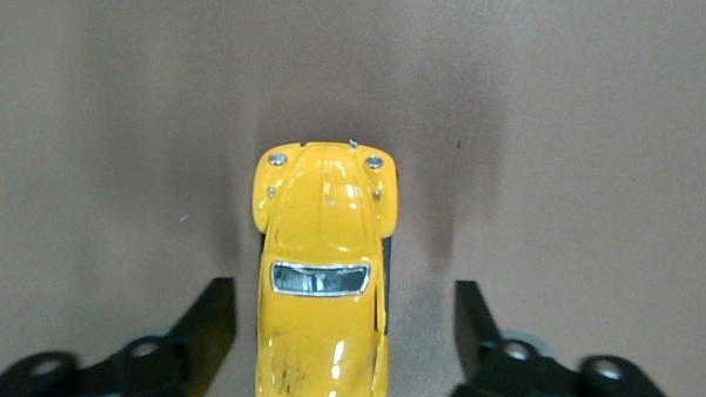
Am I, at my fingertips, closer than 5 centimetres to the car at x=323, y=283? Yes.
